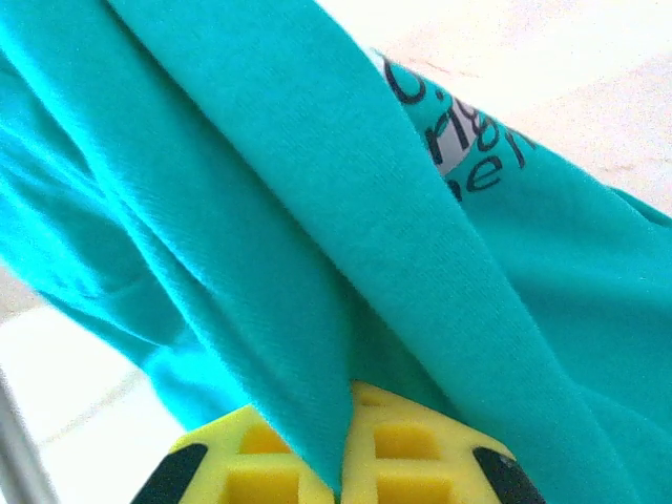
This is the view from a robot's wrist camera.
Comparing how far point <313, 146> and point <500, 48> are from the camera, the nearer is point <313, 146>.
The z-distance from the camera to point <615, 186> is 263 mm.
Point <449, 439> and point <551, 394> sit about 24 mm from each other.
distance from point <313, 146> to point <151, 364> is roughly 208 mm
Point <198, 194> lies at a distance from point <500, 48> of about 359 mm.
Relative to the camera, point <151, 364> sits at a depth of 230 mm.
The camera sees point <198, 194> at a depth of 62 mm.
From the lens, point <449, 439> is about 65 mm away.
